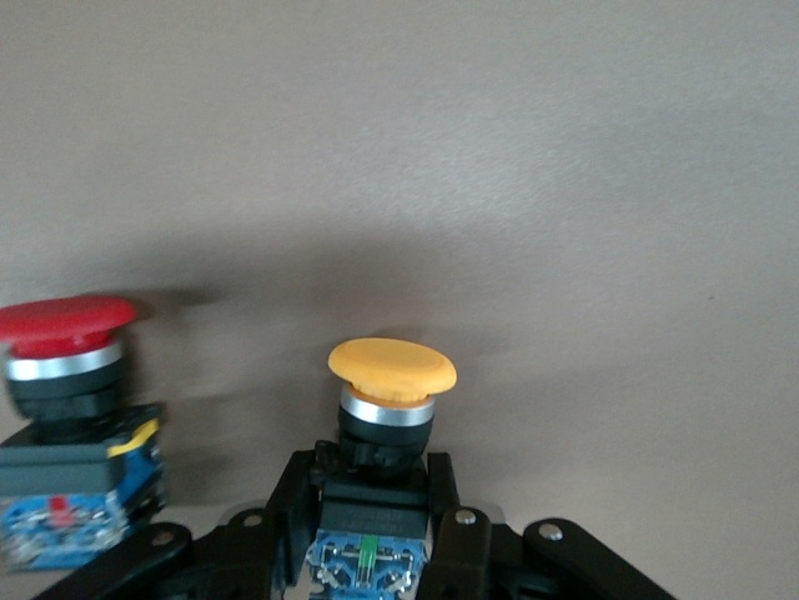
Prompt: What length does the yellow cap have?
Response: 0.038 m

